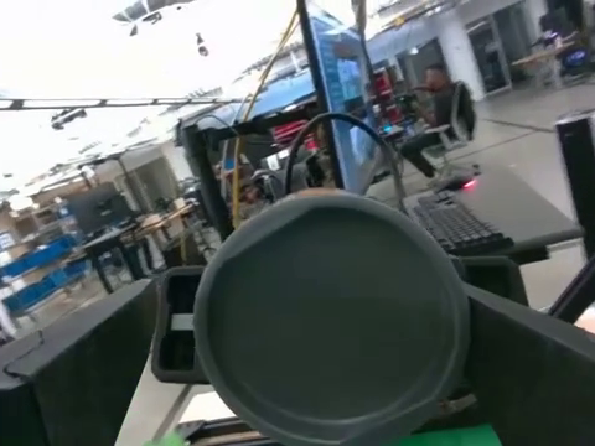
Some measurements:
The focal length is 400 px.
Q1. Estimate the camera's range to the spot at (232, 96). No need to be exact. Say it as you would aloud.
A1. five hundred sixty-seven centimetres

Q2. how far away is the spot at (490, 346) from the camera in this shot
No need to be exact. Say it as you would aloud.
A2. nine centimetres

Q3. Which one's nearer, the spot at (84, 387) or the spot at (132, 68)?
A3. the spot at (84, 387)

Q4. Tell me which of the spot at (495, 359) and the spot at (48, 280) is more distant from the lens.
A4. the spot at (48, 280)

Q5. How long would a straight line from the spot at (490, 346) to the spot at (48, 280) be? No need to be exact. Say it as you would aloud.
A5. six hundred ten centimetres

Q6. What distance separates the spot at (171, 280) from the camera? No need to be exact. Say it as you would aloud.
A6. twenty-two centimetres

